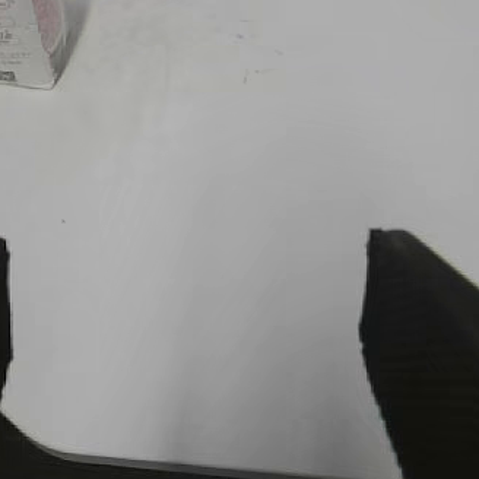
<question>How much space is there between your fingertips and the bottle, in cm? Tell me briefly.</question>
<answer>30.4 centimetres in a straight line.</answer>
